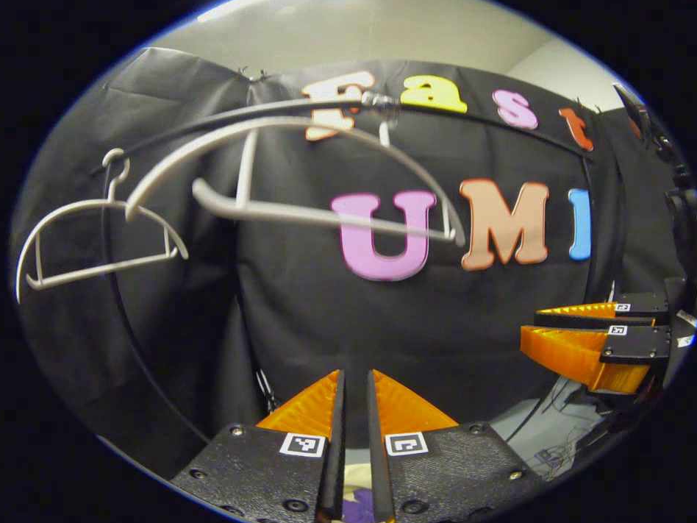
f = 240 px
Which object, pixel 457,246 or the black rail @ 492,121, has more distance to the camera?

It would be pixel 457,246.

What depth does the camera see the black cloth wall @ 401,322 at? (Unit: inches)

About 24.8 in from the camera.

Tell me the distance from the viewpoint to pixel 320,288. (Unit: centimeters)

Estimated at 67.0 cm.

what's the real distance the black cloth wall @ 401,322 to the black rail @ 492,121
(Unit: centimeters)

roughly 58.5 cm

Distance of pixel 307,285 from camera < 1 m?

yep

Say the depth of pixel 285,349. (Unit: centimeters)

Depth: 66.4 cm.

